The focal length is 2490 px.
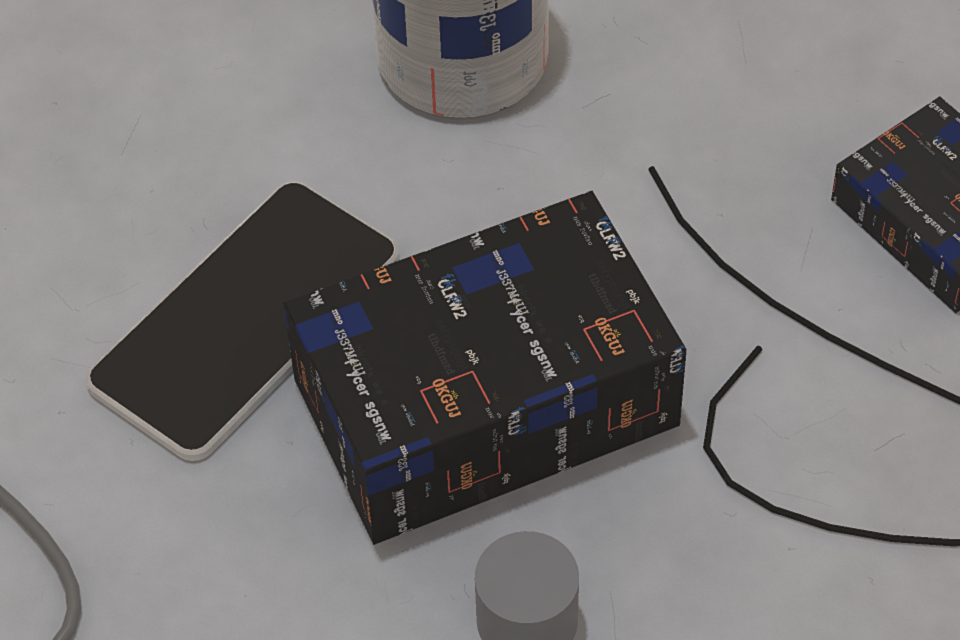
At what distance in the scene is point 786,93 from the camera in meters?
1.268

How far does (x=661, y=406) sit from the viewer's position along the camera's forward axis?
1133mm

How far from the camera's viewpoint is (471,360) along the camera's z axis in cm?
110.0

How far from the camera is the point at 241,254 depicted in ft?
3.957

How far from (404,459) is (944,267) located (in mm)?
283

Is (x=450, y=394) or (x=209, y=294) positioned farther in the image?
(x=209, y=294)

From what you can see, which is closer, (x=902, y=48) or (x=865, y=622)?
(x=865, y=622)

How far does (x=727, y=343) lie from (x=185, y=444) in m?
0.260

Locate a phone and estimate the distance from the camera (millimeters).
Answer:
(233, 321), 1184 millimeters

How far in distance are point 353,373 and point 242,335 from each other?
0.101 metres

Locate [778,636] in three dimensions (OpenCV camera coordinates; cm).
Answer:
(13.1, 13.9, 109.2)

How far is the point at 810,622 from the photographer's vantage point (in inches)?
43.12

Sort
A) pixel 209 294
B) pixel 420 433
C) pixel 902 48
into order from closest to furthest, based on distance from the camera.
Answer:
pixel 420 433
pixel 209 294
pixel 902 48

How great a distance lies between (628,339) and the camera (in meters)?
1.105

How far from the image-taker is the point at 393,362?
3.609ft

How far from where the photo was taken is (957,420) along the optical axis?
3.785 feet

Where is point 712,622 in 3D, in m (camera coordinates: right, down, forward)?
(0.102, 0.133, 1.096)

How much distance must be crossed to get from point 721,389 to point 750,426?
23 millimetres
